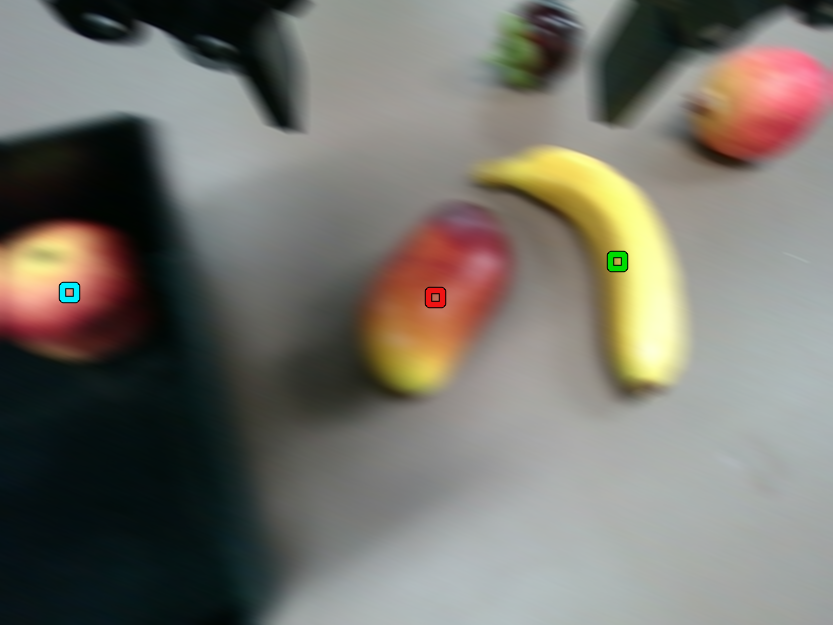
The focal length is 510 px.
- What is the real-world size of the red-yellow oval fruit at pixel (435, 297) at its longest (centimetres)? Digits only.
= 11.5
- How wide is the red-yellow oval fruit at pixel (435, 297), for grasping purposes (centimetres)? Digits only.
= 6.1
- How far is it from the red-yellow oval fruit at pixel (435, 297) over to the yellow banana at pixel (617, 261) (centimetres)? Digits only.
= 12.8
